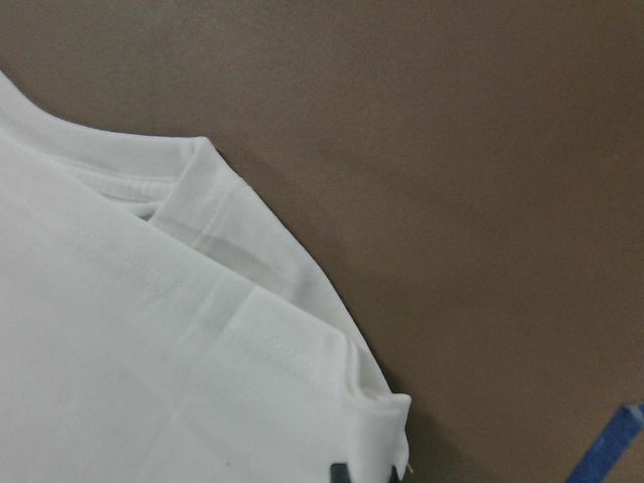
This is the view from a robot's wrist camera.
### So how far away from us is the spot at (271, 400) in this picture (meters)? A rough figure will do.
Roughly 0.18 m

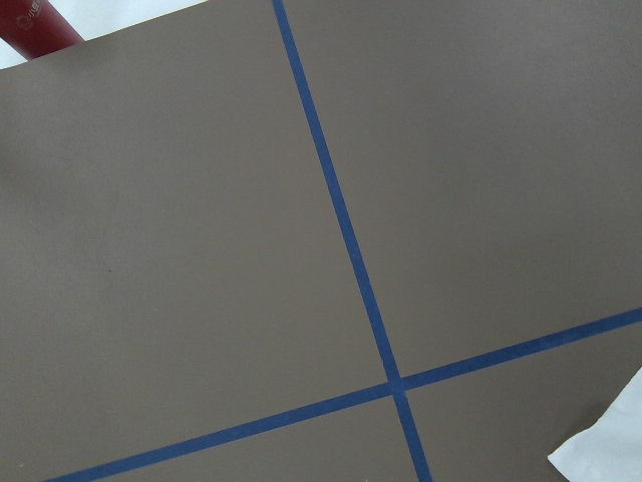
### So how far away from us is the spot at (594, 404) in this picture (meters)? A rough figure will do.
Roughly 0.35 m

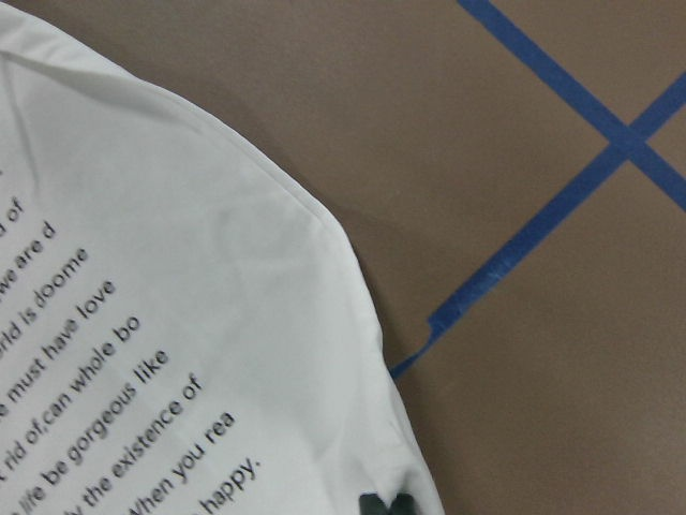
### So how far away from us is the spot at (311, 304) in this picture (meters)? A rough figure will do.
Roughly 0.23 m

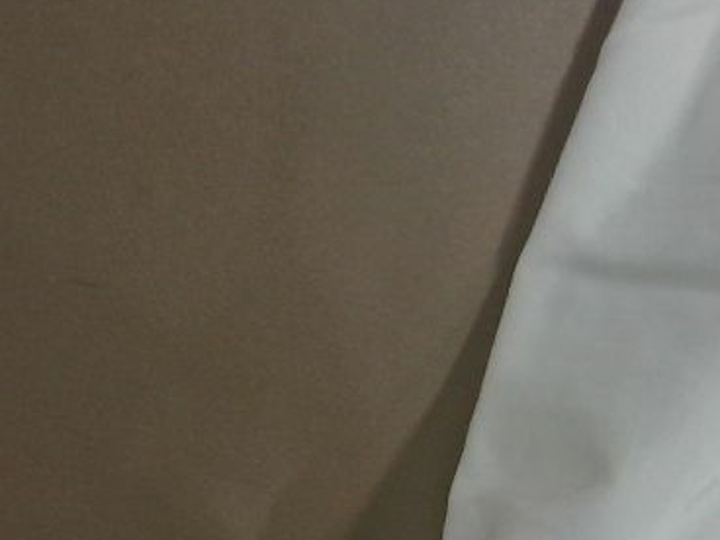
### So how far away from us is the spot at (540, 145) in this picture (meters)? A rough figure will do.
Roughly 0.19 m

